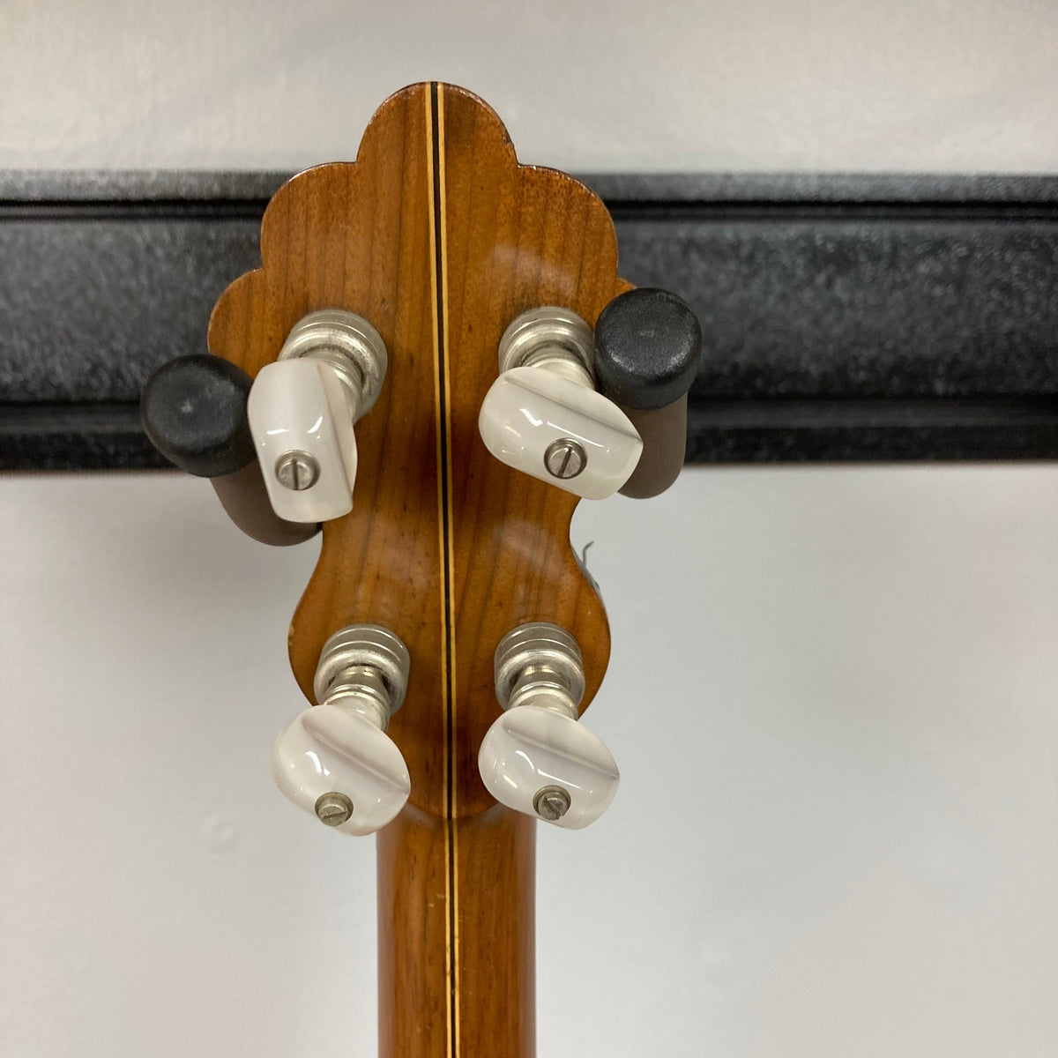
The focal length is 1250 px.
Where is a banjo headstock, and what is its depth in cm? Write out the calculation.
Position in the image: (441, 458)
Edges: (430, 83), (446, 818)
Apparent size = √((446 - 430)² + (818 - 83)²) = 735 px
Actual size ≈ 16.2 cm
Depth = focal length × actual size / apparent size = 1250 × 16.2 / 735 = 27.6 cm
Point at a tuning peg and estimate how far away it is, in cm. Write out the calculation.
Position in the image: (348, 734)
Edges: (333, 825), (367, 624)
Apparent size = √((367 - 333)² + (825 - 624)²) = 204 px
Actual size ≈ 3.9 cm
Depth = focal length × actual size / apparent size = 1250 × 3.9 / 204 = 23.9 cm
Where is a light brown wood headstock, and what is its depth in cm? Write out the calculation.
Position in the image: (421, 433)
Edges: (416, 89), (458, 814)
Apparent size = √((458 - 416)² + (814 - 89)²) = 726 px
Actual size ≈ 16.6 cm
Depth = focal length × actual size / apparent size = 1250 × 16.6 / 726 = 28.6 cm
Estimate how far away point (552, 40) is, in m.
0.380
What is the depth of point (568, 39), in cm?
38.0
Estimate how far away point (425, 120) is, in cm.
26.5
